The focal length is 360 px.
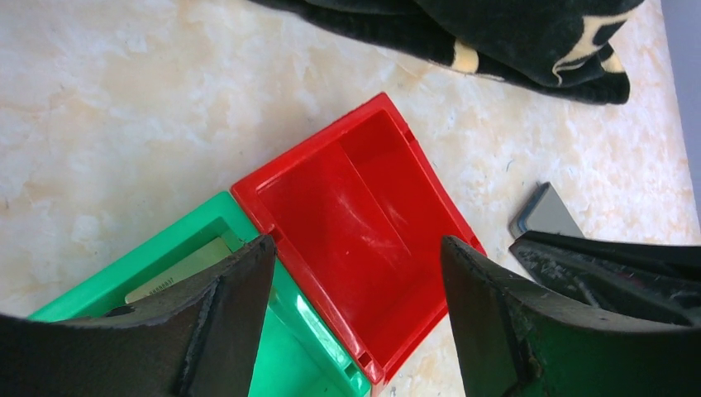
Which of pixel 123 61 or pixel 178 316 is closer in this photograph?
pixel 178 316

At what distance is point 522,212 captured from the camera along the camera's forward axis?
38.3 centimetres

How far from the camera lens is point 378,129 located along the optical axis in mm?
243

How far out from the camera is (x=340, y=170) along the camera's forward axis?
0.970 ft

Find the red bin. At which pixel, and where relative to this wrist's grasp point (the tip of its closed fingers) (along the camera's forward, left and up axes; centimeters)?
(355, 224), offset (14.7, 0.0, -0.2)

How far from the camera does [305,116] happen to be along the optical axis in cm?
29.2

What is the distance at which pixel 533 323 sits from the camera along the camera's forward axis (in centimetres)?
7.1

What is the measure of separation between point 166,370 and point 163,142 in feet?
0.703

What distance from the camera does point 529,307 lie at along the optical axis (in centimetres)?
7.6

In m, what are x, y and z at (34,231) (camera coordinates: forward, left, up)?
(0.208, 0.189, -0.019)

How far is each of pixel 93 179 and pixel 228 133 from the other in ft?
0.293

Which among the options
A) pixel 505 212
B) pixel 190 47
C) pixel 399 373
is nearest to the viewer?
pixel 190 47

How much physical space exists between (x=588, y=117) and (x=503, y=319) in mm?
489

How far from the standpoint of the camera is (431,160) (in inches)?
13.56

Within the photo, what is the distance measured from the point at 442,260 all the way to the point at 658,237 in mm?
544

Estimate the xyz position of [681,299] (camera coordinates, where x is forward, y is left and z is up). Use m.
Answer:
(0.142, -0.131, -0.041)

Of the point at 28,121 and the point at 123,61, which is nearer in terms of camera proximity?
the point at 28,121

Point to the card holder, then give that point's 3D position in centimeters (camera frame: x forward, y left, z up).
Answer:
(546, 213), at (38.3, -20.5, -1.6)

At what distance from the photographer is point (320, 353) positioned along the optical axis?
20.2 centimetres
